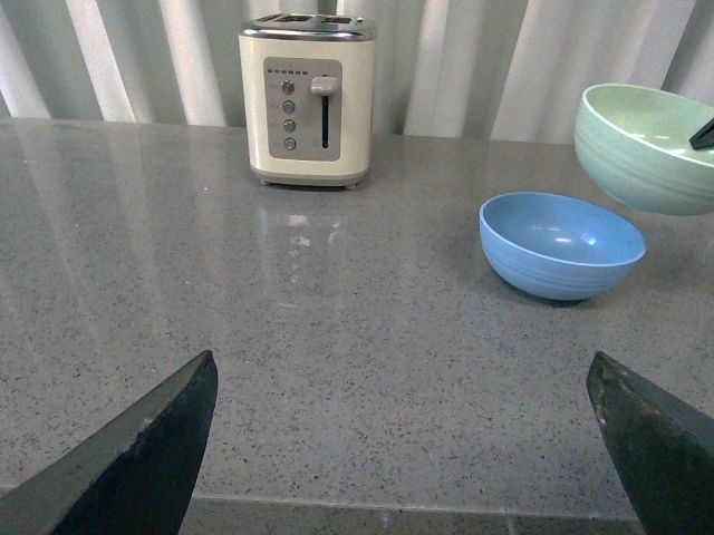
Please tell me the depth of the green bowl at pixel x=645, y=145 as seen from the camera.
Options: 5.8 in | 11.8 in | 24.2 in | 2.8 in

11.8 in

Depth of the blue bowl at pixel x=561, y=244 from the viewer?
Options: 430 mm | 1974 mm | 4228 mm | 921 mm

430 mm

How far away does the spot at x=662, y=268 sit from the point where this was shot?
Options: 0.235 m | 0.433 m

0.433 m

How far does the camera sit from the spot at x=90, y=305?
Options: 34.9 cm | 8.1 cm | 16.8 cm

34.9 cm

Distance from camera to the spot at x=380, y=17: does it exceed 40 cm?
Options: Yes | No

Yes

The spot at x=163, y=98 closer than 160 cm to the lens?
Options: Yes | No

Yes

